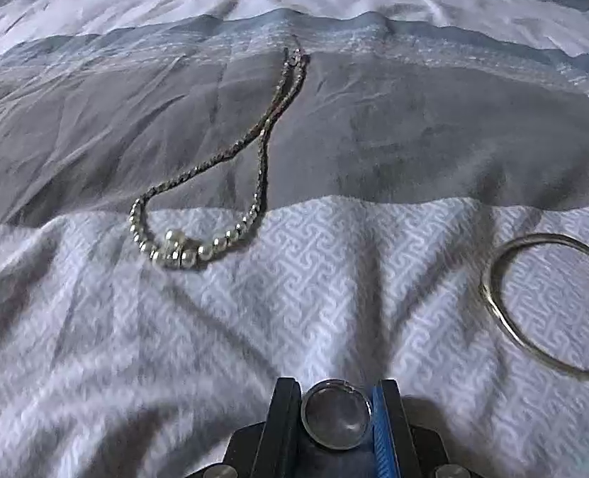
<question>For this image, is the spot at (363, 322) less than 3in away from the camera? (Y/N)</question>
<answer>N.</answer>
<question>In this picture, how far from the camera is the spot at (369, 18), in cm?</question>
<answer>35.5cm.</answer>
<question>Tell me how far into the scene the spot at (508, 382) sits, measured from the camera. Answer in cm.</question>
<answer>11.7cm.</answer>
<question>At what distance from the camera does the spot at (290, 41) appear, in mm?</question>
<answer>301mm.</answer>
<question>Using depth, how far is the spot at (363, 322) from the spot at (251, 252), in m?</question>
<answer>0.046m.</answer>
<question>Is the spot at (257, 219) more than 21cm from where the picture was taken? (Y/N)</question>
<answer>N.</answer>
